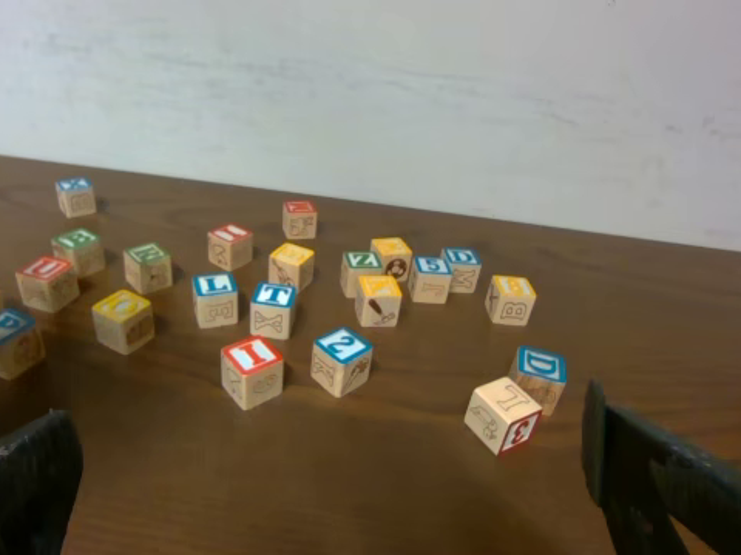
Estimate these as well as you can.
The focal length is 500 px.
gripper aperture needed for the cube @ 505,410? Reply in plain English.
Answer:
For the cube @ 505,410, the width is 4.4 cm.
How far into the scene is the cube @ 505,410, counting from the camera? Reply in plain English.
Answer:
The depth at the cube @ 505,410 is 29.7 cm.
